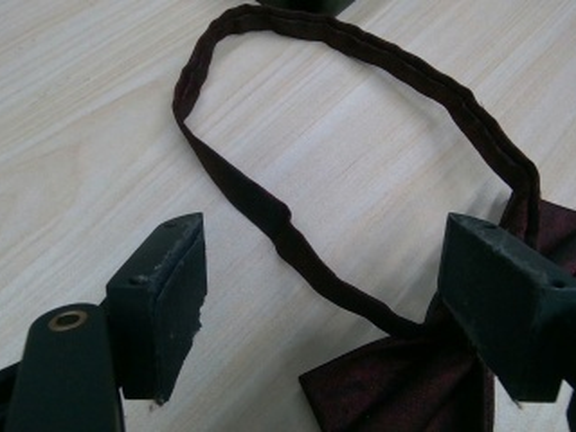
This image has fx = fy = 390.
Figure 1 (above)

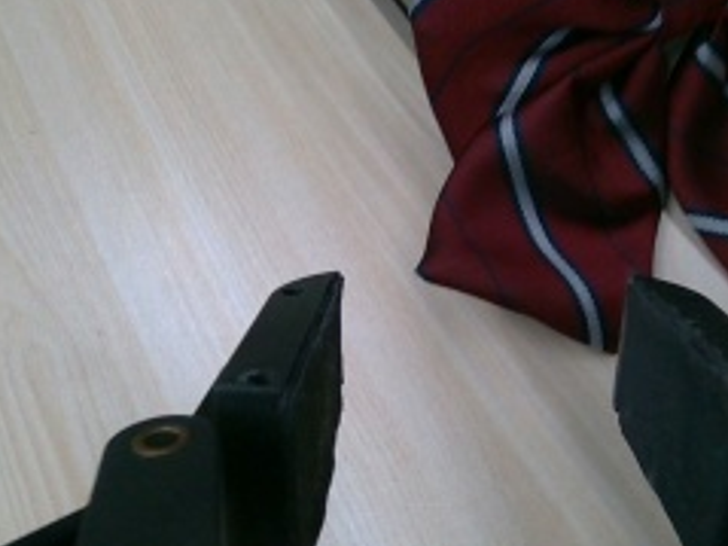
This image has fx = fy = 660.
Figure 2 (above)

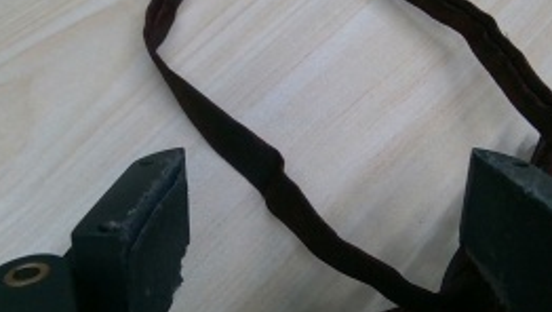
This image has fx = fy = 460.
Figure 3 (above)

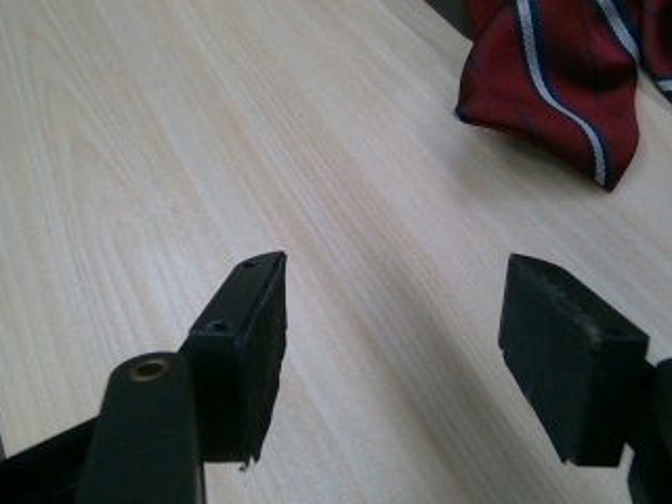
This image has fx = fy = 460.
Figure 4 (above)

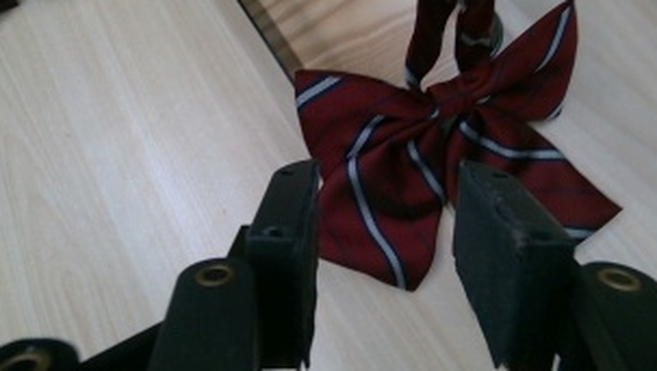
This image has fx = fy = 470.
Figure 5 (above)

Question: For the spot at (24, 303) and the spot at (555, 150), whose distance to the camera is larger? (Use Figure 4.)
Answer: The spot at (24, 303)

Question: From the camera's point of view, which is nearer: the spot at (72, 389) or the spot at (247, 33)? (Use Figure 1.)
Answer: The spot at (72, 389)

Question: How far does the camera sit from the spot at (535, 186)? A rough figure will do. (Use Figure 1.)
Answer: ~0.13 metres

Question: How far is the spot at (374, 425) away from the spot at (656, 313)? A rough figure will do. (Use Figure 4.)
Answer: ~0.09 metres

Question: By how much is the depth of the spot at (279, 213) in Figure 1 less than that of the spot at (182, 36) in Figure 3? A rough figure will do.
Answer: 0.02 metres

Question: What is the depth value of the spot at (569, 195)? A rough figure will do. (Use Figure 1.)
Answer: ~0.16 metres

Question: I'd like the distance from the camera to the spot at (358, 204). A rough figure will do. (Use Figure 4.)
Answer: ~0.17 metres

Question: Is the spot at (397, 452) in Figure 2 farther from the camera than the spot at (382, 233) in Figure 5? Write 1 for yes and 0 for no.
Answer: 0

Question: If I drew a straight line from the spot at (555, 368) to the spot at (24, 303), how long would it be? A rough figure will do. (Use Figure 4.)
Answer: ~0.20 metres

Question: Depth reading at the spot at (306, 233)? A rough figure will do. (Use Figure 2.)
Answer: ~0.21 metres

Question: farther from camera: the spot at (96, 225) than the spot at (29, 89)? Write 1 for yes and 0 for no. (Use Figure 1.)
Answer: 0

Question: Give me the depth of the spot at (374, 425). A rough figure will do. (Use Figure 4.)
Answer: ~0.14 metres

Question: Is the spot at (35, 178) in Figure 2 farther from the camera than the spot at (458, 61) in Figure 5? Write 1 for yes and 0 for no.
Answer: 1

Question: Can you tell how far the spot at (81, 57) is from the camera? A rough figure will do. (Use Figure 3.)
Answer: ~0.16 metres

